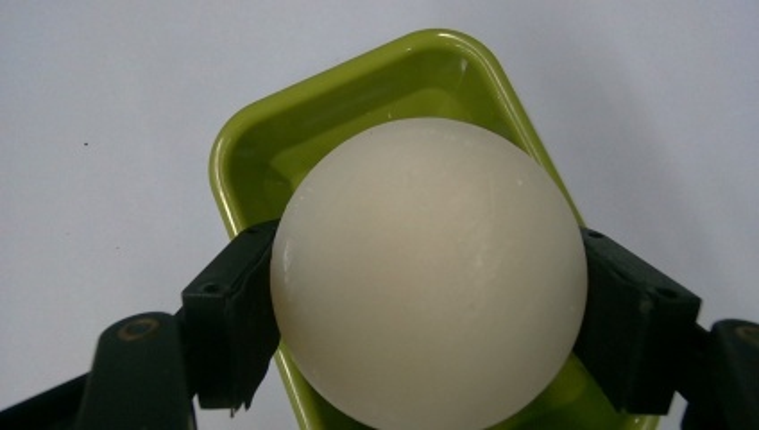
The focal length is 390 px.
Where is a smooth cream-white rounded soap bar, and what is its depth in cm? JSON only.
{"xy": [430, 276], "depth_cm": 6.8}
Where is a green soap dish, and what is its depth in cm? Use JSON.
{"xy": [430, 76], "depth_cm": 12.6}
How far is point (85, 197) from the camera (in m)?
0.157
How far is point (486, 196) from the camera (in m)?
0.069
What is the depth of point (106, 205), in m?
0.155
